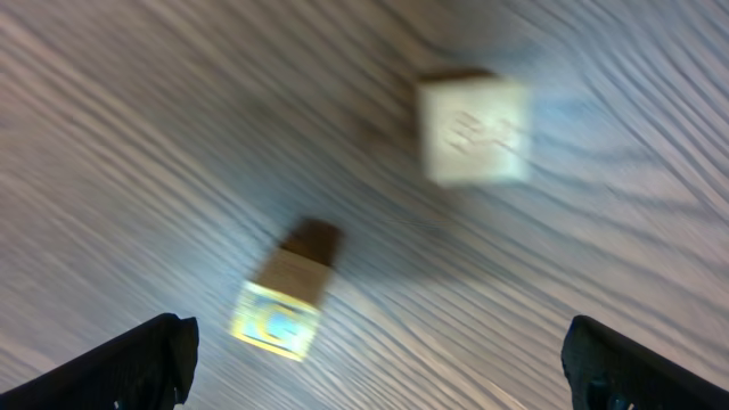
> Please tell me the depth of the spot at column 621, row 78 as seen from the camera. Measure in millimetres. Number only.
134
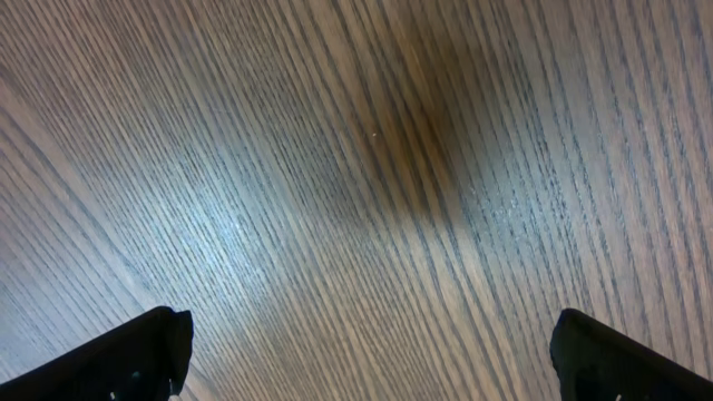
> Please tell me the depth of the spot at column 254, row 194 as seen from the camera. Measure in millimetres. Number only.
166
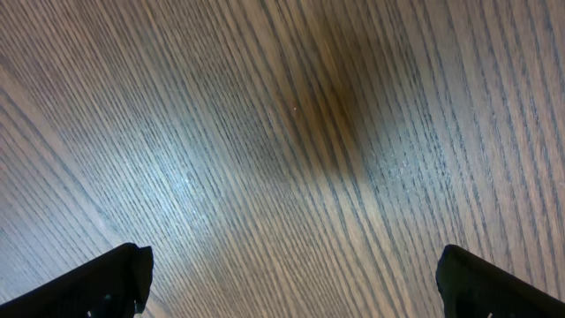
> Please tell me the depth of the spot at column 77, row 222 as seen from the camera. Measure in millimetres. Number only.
191
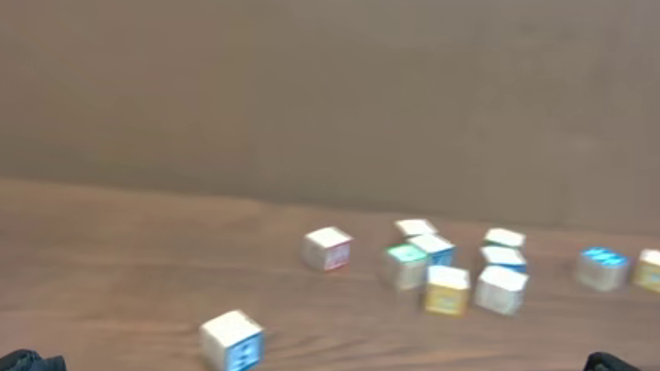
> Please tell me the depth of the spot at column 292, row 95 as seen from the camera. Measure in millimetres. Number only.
611
